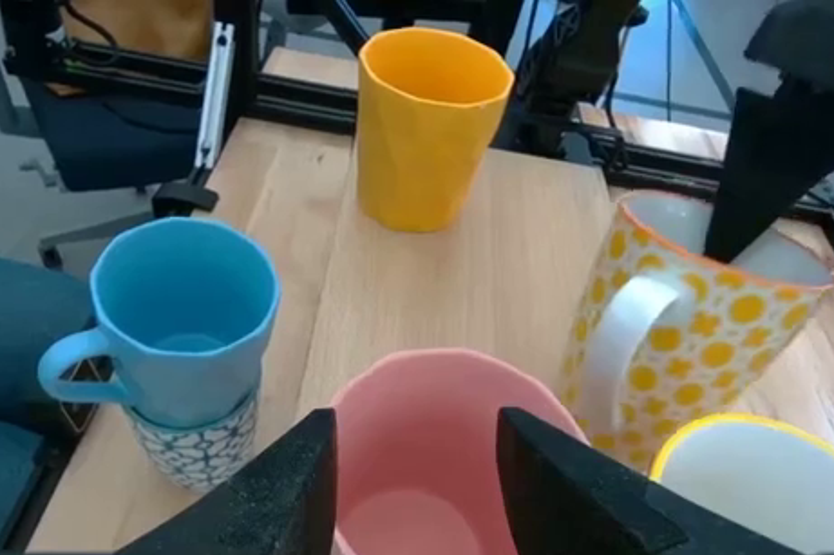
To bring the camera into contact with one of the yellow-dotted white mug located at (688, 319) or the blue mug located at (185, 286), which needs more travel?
the blue mug
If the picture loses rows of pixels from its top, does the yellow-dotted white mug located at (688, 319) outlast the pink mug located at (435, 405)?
no
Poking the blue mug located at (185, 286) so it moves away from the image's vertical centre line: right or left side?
right
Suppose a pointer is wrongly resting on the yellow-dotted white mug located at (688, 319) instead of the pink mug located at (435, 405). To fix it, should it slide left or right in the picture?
left
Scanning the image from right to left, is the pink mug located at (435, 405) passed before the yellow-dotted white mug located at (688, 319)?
no
